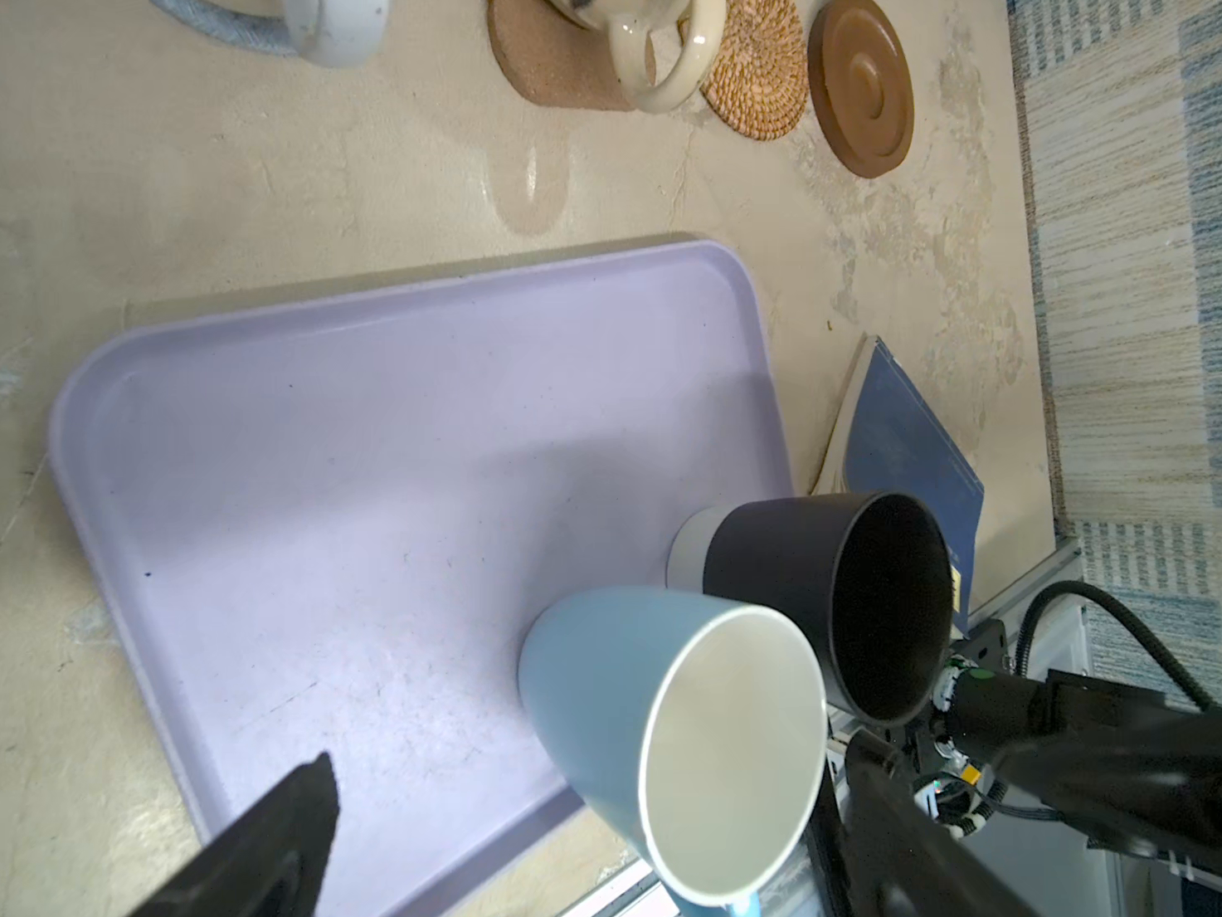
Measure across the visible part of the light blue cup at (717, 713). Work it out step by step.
True size ≈ 8.4 cm
Edge pixels: (601, 815), (805, 638)
Size in the image = sqrt((805 - 601)^2 + (815 - 638)^2) = 270 px
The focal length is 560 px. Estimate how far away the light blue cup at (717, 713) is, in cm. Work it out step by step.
Depth = focal length * true size / size in the image = 560 * 8.4 / 270 = 17.4 cm
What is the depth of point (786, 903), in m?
0.337
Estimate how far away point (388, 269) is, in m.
0.221
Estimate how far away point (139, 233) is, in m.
0.180
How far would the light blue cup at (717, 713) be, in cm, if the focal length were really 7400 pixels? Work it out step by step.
Depth = focal length * true size / size in the image = 7400 * 8.4 / 270 = 230.2 cm
